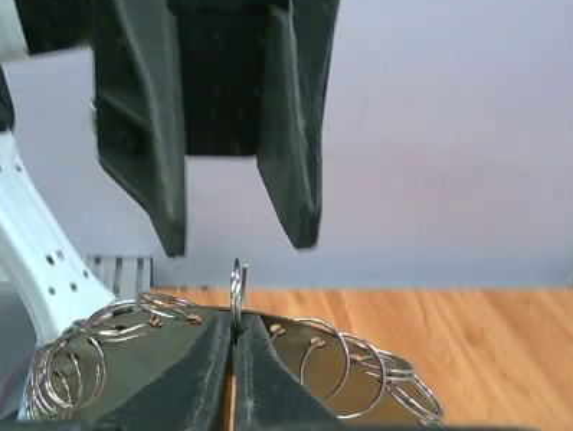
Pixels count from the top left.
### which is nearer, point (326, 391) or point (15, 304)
point (326, 391)

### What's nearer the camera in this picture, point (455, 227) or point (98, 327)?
point (98, 327)

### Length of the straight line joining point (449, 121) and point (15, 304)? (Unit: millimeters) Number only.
619

